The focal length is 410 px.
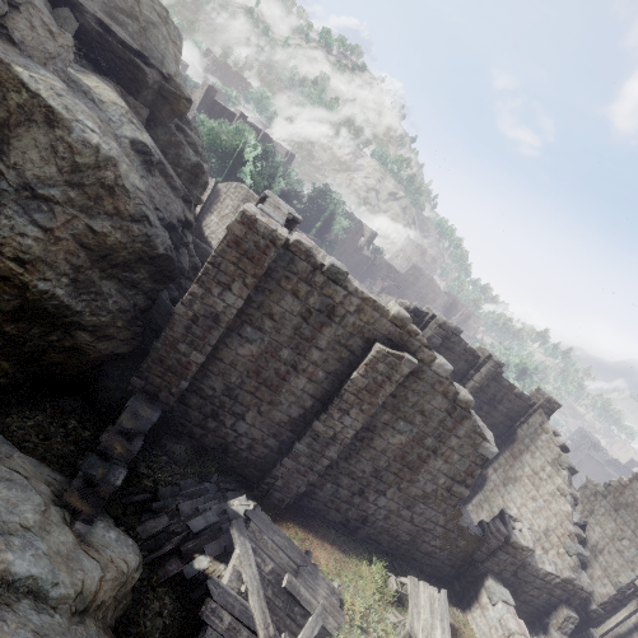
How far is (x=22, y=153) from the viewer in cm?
917

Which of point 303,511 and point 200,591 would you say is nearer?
point 200,591

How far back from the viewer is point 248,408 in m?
12.5

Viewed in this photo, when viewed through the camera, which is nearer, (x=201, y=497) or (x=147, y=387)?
(x=201, y=497)

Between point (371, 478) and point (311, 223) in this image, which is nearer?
point (371, 478)

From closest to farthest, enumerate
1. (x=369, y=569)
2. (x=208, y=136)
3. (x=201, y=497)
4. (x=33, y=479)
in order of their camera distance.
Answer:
(x=33, y=479) → (x=201, y=497) → (x=369, y=569) → (x=208, y=136)

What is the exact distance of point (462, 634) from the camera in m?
13.3

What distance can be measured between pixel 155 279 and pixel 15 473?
19.3 ft

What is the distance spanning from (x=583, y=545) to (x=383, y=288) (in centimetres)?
5959

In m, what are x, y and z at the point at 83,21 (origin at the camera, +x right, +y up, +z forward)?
(-8.00, 10.15, 15.56)

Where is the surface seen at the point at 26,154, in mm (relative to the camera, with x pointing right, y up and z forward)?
(-5983, 3329, 9200)

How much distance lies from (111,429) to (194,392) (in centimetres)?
270

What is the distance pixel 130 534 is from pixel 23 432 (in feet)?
12.0

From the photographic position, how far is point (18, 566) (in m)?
6.10

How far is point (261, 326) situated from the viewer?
11648 millimetres

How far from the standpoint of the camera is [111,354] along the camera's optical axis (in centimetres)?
1186

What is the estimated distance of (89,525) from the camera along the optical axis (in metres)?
7.79

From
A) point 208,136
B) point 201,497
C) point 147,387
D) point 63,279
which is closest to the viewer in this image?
point 63,279

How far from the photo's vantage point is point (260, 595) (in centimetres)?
878

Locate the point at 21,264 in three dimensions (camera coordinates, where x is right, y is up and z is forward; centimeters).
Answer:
(-608, 107, 900)

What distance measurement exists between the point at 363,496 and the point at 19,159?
1307 cm

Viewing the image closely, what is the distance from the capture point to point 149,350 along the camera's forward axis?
12.3 m

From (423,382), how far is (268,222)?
656cm
